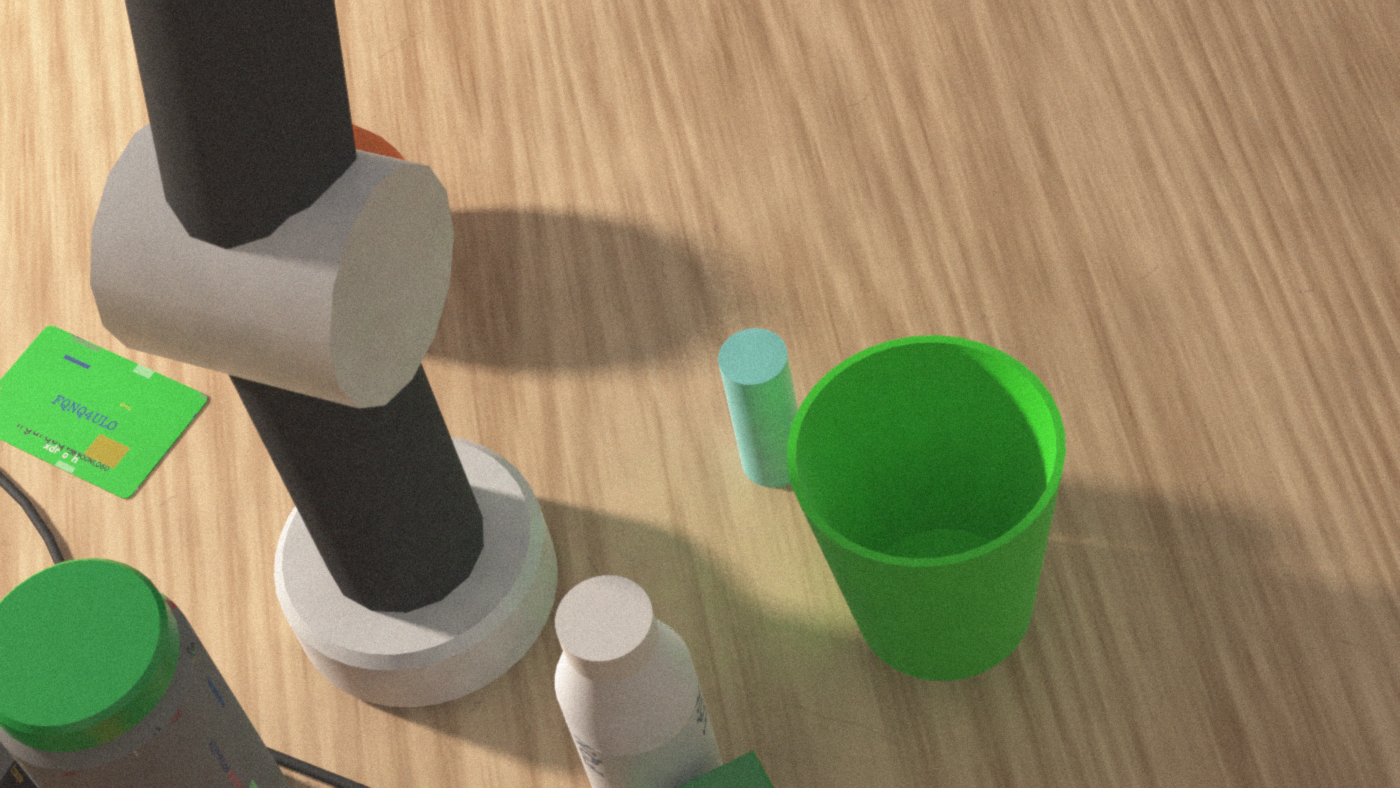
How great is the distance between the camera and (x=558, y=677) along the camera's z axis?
0.77 meters

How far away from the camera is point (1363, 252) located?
0.93 m

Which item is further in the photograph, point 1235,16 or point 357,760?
point 1235,16

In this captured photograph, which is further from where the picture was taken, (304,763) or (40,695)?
(304,763)

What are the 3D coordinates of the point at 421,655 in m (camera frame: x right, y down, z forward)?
(-0.096, 0.090, 0.842)

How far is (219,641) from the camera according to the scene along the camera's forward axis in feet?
2.94

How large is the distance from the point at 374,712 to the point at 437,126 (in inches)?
10.94

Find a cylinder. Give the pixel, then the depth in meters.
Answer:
(759, 402), 0.857 meters

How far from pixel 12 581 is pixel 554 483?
21.0 cm

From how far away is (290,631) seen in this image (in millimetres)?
895

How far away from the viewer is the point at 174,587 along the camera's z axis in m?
0.91

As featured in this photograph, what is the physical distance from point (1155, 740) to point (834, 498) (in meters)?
0.14

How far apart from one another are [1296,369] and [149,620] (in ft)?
1.40

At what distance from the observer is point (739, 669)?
0.86 metres

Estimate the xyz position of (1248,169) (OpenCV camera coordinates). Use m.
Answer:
(0.215, -0.088, 0.956)

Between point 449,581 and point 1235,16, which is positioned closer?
point 449,581

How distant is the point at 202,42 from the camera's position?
656 mm

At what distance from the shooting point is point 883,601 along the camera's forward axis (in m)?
0.79

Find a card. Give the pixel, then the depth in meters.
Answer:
[93,411], 0.967 meters
